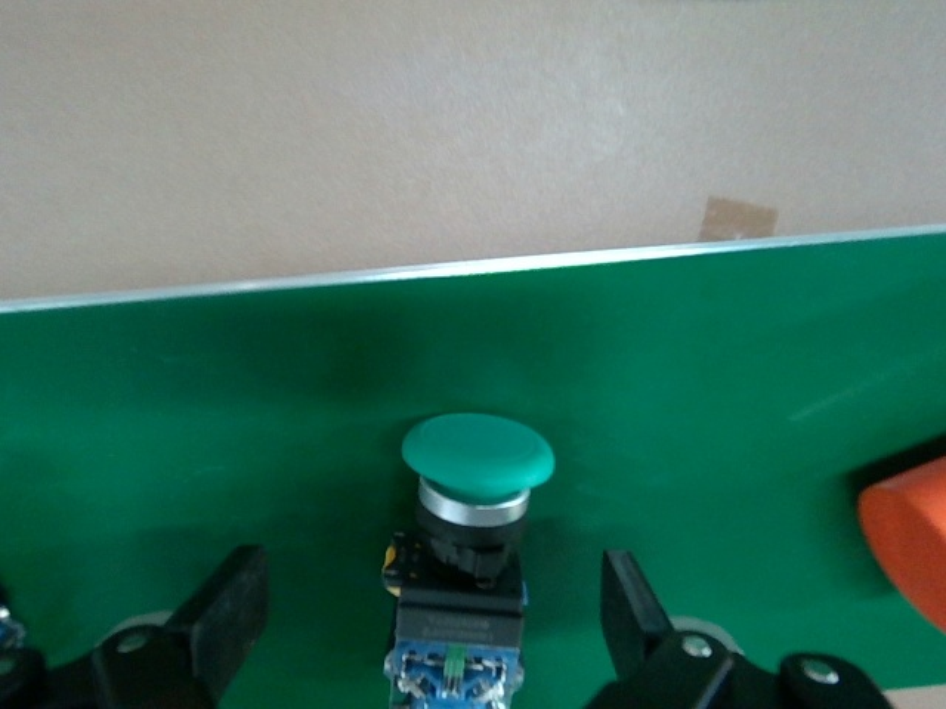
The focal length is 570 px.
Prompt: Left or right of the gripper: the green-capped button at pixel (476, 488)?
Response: Right

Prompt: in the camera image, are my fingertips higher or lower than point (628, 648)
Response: Higher

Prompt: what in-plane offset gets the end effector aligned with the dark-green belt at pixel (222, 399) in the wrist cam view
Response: Left by 5.8 cm and up by 4.9 cm

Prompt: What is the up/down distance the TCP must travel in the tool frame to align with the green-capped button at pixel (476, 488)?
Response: Up by 2.8 cm

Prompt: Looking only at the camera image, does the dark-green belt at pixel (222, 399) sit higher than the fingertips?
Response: Yes

